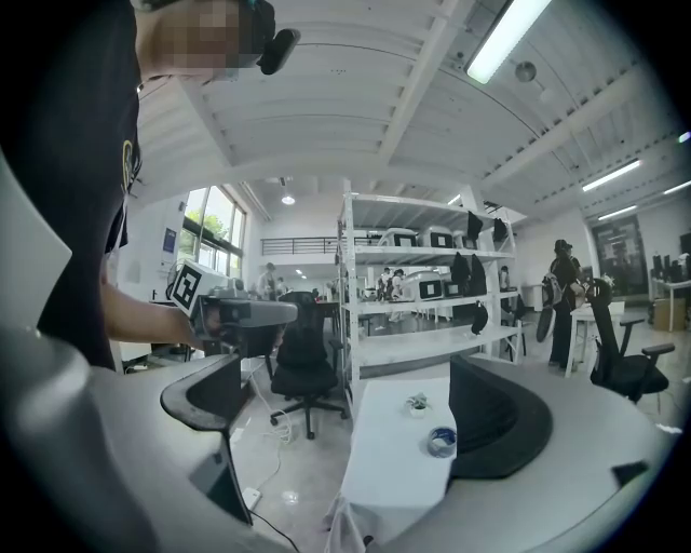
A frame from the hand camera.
<question>Which of these two is further from the camera: point (405, 257), point (410, 170)?
(a) point (405, 257)
(b) point (410, 170)</question>
<answer>(b)</answer>
<question>What's the depth to point (303, 147)?
(a) 2.7 m
(b) 4.7 m
(c) 1.6 m</question>
<answer>(c)</answer>
<question>distance camera point (249, 366)
(a) 1.6 m
(b) 2.9 m</question>
<answer>(a)</answer>
<question>Range to point (444, 295)?
(a) 2.0 m
(b) 2.9 m
(c) 1.3 m</question>
<answer>(c)</answer>
<question>Q: distance between point (410, 170) and point (303, 147)?
(a) 1.3 m
(b) 0.8 m</question>
<answer>(a)</answer>
<question>Could you estimate how far point (217, 267) is from the camera?
(a) 4.1 m
(b) 2.0 m</question>
<answer>(a)</answer>
<question>Please tell me the depth of point (212, 205) as seen from the camera.
(a) 1.8 m
(b) 0.8 m
(c) 3.7 m
(d) 0.4 m</question>
<answer>(c)</answer>
<question>Could you work out the distance between point (444, 295) and point (405, 257)?
(a) 0.2 m
(b) 0.5 m
(c) 1.1 m
(d) 0.1 m</question>
<answer>(b)</answer>
